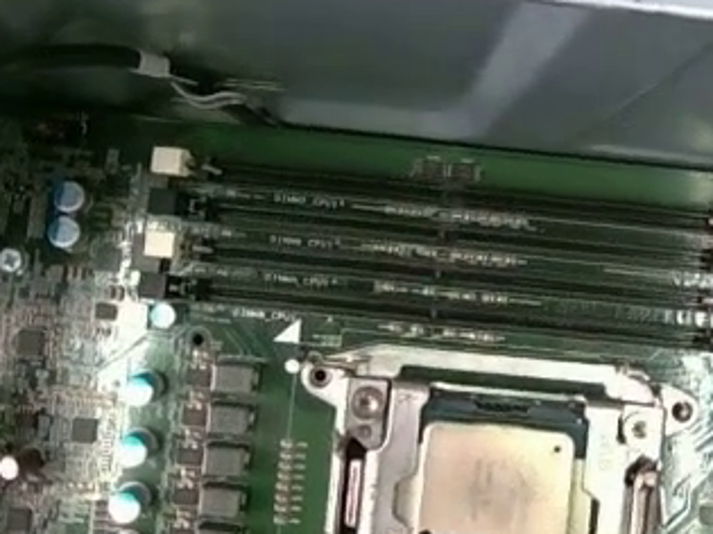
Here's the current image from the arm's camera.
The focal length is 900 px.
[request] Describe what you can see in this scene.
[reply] A green circuit board sits beside a grey metal panel, with a row of long dark slots running across it. Below the slots is a processor held in a silver metal frame. Small round capacitors and other components fill the left side, and a dark cable with pale wires lies near the top left.
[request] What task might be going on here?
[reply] Possibly computer assembly or repair
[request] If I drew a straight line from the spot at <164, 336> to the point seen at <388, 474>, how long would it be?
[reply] Roughly 6.7 cm.
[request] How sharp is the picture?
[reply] Somewhat blurry, with soft detail
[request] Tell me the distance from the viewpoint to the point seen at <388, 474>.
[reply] Roughly 22.5 cm.
